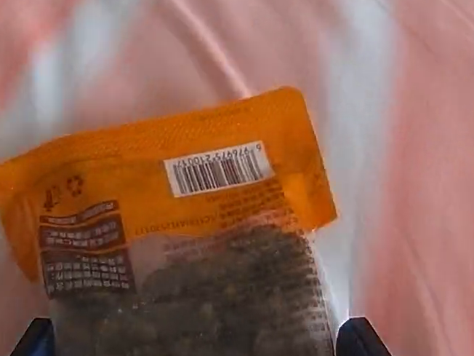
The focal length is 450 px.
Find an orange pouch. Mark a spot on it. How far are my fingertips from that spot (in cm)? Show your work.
Where the fingertips would meet: pixel (199, 332), depth ≈ 12.9 cm
Orange pouch: pixel (163, 236), depth ≈ 12.5 cm
Ahead = object depth - fingertip depth = 12.5 - 12.9 = -0.4 cm
Right of the fingertips ≈ -1.0 cm
Down from the fingertips ≈ -2.9 cm
Total distance = √(ahead² + right² + down²) = √((-0.4)² + (-1.0)² + (-2.9)²) = 3.1 cm
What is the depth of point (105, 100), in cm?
16.6
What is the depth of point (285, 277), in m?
0.12
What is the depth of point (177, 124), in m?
0.14
